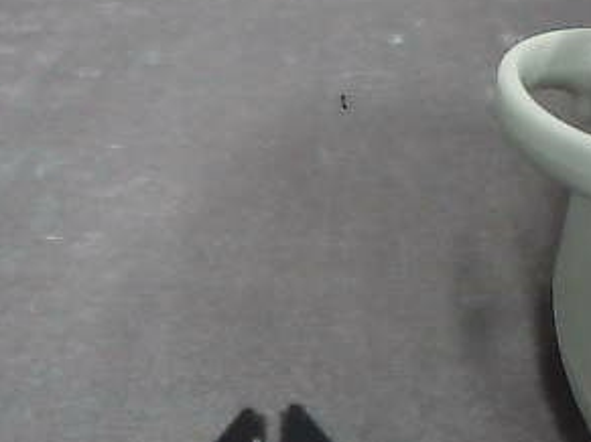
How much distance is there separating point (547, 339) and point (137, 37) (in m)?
0.334

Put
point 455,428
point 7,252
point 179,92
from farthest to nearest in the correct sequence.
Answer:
point 179,92
point 7,252
point 455,428

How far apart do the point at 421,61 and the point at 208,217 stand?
19.1 cm

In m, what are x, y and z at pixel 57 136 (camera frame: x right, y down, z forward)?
(-0.117, -0.041, 0.451)

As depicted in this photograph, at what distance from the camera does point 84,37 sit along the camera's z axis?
55.7 centimetres

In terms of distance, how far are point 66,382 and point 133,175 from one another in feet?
0.444

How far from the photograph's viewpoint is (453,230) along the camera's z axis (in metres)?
0.378

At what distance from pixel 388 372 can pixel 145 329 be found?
8.8 cm

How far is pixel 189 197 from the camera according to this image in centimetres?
40.1

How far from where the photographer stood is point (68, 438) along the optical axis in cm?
28.6

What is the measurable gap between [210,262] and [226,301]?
2.5 cm

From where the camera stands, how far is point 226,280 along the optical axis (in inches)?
13.86

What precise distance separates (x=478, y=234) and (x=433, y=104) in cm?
11.8

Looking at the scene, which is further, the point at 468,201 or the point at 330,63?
the point at 330,63

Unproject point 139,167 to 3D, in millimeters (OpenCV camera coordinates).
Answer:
(-72, -25, 424)

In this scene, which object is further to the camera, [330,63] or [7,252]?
[330,63]

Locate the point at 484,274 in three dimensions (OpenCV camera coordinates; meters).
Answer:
(0.072, 0.020, 0.352)

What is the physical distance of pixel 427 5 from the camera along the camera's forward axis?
23.43 inches

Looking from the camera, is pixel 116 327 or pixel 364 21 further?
pixel 364 21

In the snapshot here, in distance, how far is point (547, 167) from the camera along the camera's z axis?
0.184m

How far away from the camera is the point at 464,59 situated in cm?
52.0

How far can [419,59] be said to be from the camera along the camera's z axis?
0.521 meters

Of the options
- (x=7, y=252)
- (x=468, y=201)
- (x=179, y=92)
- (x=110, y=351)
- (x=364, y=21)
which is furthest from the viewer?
(x=364, y=21)
